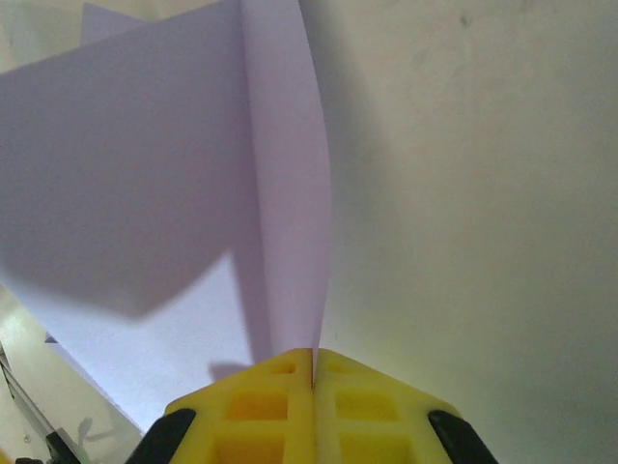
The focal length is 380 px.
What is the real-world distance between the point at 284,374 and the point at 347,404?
0.014m

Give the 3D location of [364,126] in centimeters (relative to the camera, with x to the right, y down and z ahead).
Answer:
(1.2, -2.2, 8.0)

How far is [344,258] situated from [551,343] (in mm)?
45

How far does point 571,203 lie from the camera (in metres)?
0.061

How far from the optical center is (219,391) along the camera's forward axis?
70 millimetres

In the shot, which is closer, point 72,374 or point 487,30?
point 487,30

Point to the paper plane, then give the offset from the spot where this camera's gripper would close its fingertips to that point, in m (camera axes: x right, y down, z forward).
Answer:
(146, 174), offset (-0.058, -0.054, 0.040)

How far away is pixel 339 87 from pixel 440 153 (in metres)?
0.026

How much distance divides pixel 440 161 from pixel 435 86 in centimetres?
1.4

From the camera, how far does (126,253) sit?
0.484 feet

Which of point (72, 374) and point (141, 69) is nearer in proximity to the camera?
point (141, 69)

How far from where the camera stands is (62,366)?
330 mm

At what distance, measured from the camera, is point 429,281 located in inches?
3.17

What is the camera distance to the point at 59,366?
337mm

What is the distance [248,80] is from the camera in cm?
10.2

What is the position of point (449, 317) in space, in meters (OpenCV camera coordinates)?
(0.030, 0.018, 0.080)

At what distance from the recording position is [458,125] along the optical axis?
68 mm

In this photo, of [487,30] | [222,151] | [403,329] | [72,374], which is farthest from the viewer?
[72,374]
